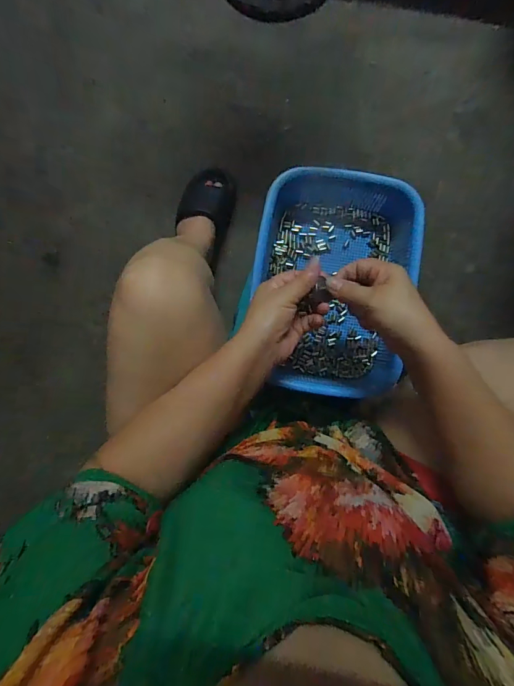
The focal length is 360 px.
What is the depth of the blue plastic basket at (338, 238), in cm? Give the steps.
Edges: (334, 168), (334, 396)
Actual size: about 32.0 cm
Apparent size = 396 - 168 = 228 px
Depth = focal length * actual size / apparent size = 360 * 32.0 / 228 = 50.5 cm
